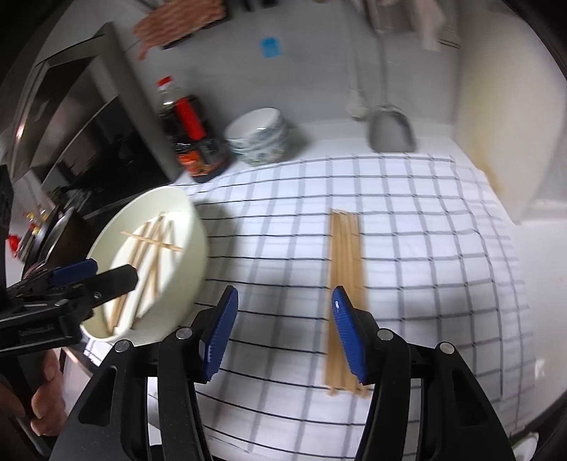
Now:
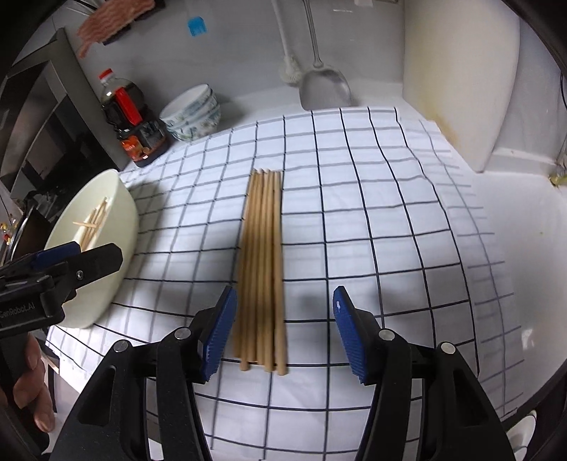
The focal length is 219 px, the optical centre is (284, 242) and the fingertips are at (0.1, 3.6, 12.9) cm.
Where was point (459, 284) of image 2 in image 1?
[494, 325]
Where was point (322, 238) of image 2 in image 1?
[397, 284]
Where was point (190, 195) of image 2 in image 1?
[265, 226]
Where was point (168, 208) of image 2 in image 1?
[241, 236]
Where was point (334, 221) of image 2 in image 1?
[407, 269]
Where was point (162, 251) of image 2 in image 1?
[238, 281]
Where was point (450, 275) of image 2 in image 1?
[489, 318]
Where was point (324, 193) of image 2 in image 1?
[397, 241]
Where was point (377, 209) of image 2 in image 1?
[440, 260]
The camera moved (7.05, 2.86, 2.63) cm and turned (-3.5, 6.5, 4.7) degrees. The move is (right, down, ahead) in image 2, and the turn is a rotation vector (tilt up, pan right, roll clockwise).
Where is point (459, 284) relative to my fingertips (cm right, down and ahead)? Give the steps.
Match in image 1: (494, 325)
Lens distortion: too large to triangulate
Depth ≈ 15.5 cm
Right of the camera ≈ 16.6 cm
Down from the camera ≈ 4.0 cm
From the fingertips = (right, down, depth) - fingertips = (16.6, 4.0, 15.5) - (0.1, 3.6, 12.9) = (16.5, 0.4, 2.6) cm
Would closing now pinch that exact spot? no
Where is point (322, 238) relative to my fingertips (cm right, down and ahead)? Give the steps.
Match in image 1: (397, 284)
Lens distortion: too large to triangulate
Depth ≈ 21.7 cm
Right of the camera = (x - centre x) × depth / focal length = (322 - 284) × 21.7 / 219 = 3.8 cm
Down from the camera = (y - centre y) × depth / focal length = (238 - 242) × 21.7 / 219 = -0.4 cm
From the fingertips = (right, down, depth) - fingertips = (3.8, -0.4, 21.7) - (0.1, 3.6, 12.9) = (3.7, -4.0, 8.8) cm
Would closing now pinch that exact spot? no
